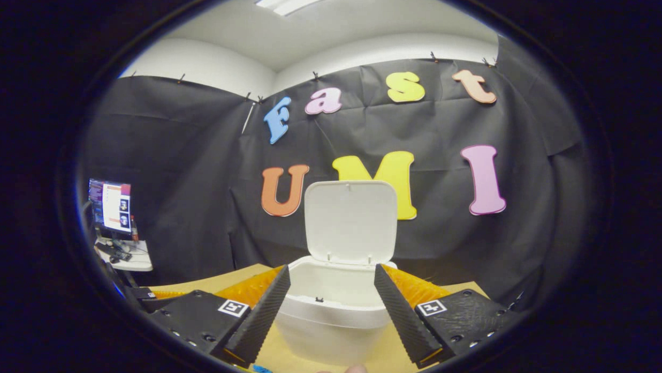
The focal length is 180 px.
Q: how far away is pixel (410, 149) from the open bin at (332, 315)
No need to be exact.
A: 68 cm
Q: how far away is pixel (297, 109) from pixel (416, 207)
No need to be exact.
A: 95 cm
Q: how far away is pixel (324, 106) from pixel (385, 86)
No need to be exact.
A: 37 cm
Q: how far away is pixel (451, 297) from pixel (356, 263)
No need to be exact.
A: 28 cm
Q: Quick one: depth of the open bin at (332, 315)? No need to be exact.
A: 16 cm
